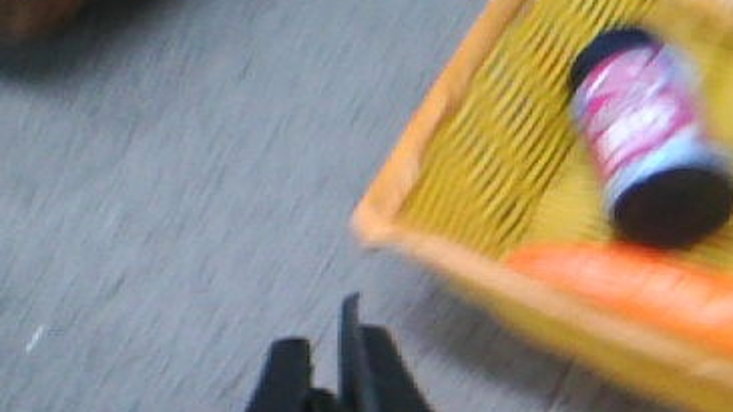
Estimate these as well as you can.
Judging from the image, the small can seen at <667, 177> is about 8.8 centimeters long.
